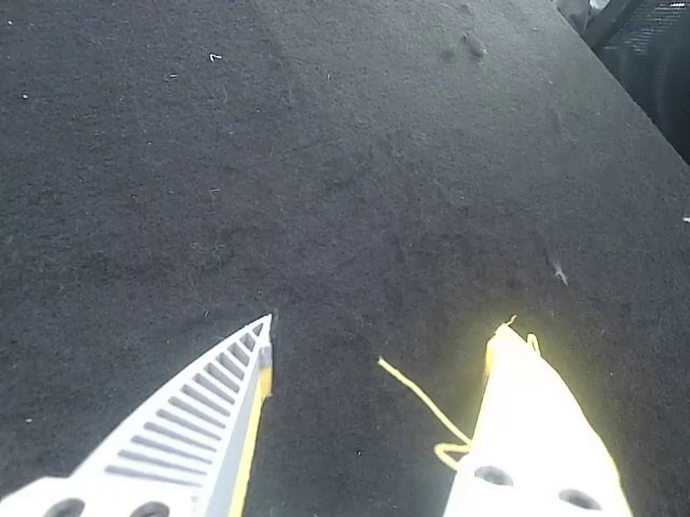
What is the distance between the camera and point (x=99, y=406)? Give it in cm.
approx. 18.1 cm

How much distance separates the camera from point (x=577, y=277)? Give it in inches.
approx. 11.5 in

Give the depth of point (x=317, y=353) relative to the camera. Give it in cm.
approx. 21.7 cm

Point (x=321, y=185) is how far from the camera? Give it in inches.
approx. 10.3 in

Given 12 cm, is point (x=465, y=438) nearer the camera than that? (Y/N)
N

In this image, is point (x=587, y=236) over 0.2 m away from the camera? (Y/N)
Y

